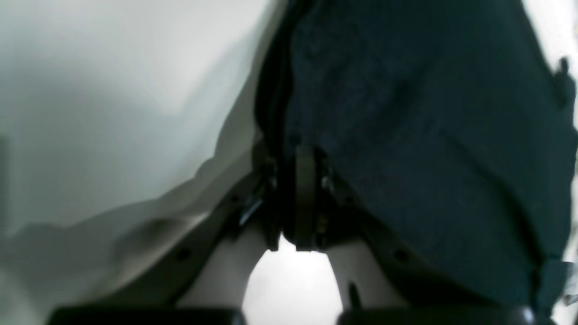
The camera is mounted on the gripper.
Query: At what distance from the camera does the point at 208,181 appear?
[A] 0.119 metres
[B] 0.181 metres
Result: [A] 0.119 metres
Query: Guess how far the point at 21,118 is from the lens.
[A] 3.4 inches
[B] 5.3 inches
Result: [A] 3.4 inches
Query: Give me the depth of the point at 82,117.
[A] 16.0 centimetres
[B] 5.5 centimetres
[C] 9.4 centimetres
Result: [C] 9.4 centimetres
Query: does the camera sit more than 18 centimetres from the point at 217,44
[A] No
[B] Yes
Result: [A] No
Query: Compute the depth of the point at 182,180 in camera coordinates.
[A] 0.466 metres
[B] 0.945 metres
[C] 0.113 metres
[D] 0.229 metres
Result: [C] 0.113 metres
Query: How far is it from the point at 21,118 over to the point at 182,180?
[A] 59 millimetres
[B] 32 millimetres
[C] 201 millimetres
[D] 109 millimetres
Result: [A] 59 millimetres
